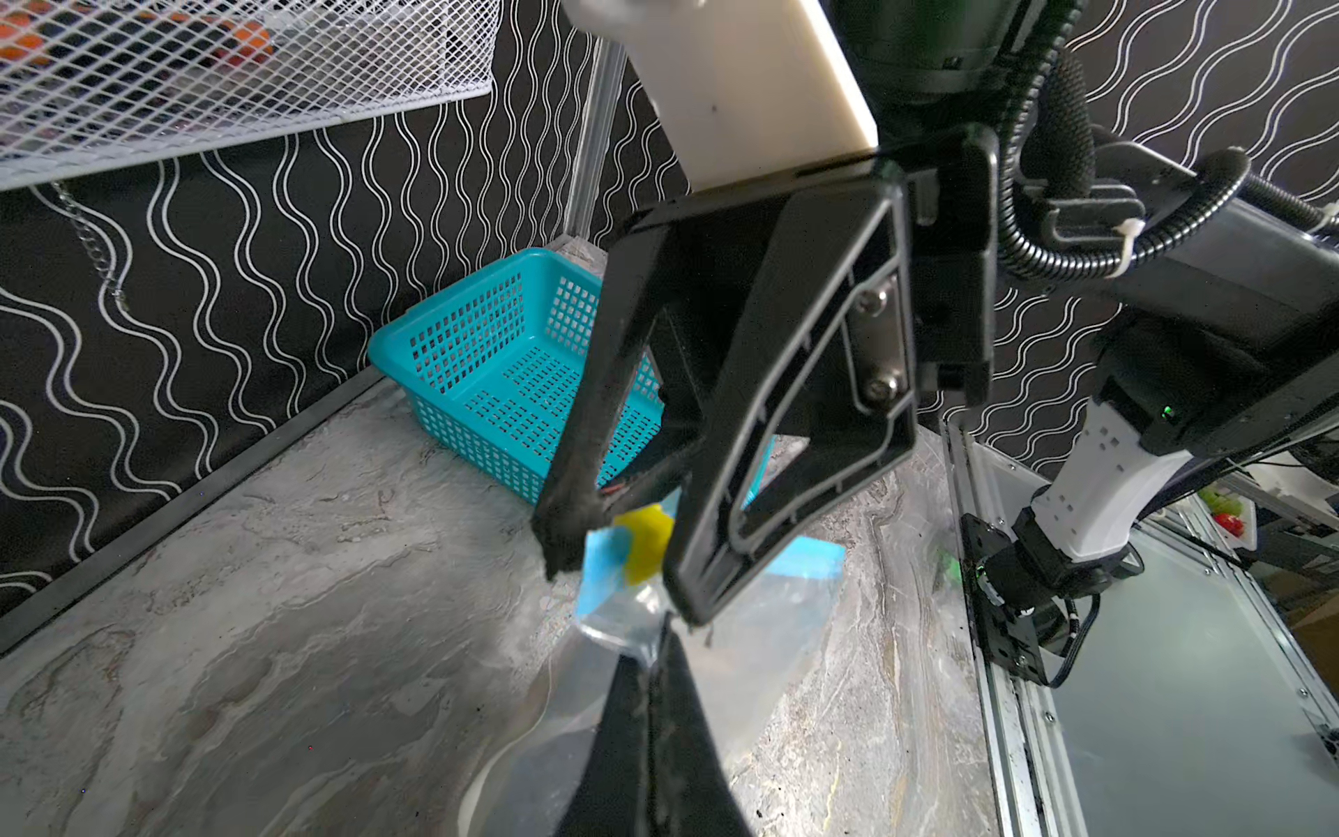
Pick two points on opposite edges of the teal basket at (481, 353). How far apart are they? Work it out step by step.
True size ≈ 25.0 cm
Edge pixels: (440, 440), (563, 258)
Size in pixels = √((563 - 440)² + (440 - 258)²) = 220 px
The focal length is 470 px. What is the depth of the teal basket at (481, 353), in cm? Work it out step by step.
Depth = focal length × true size / size in pixels = 470 × 25.0 / 220 = 53.4 cm
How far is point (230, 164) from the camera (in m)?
0.33
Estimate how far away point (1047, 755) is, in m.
0.46
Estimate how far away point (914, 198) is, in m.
0.11
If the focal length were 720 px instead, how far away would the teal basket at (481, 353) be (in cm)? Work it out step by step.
Depth = focal length × true size / size in pixels = 720 × 25.0 / 220 = 81.8 cm
